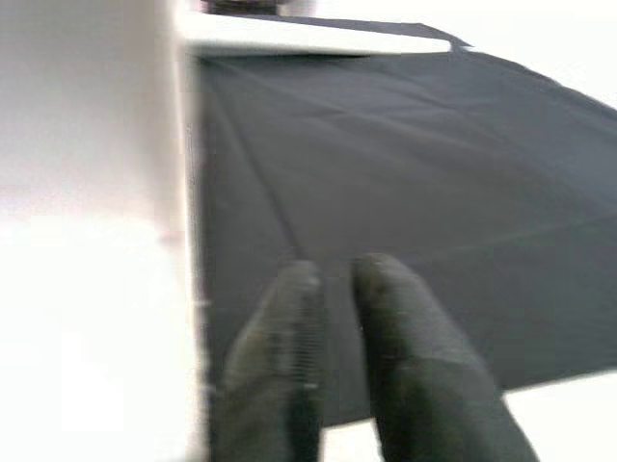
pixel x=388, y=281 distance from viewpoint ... 3.0 inches
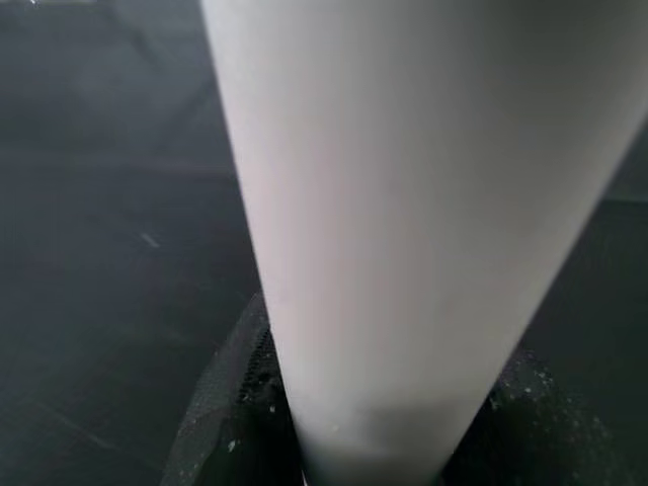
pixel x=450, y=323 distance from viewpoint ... 1.9 inches
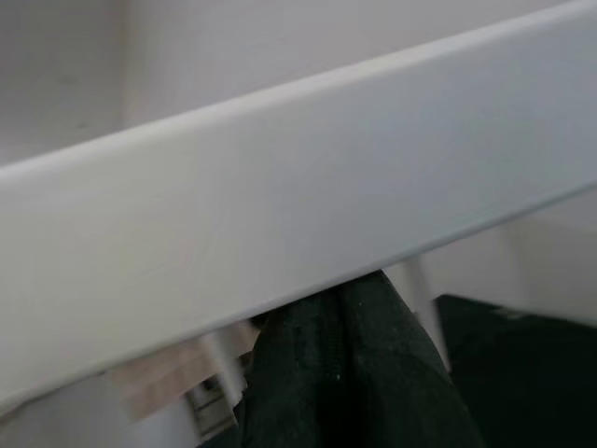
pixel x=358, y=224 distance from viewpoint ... 2.6 inches
